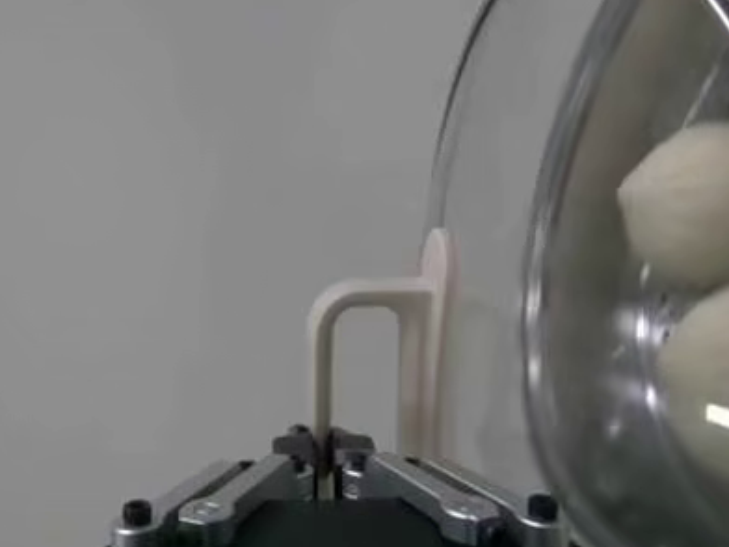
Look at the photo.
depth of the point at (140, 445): 0.594 meters
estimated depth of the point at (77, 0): 0.542 meters
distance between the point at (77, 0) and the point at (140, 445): 0.432 meters
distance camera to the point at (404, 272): 0.591 meters
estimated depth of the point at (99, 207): 0.564 meters
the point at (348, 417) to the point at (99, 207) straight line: 0.319 meters
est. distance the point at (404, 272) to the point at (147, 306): 0.251 meters
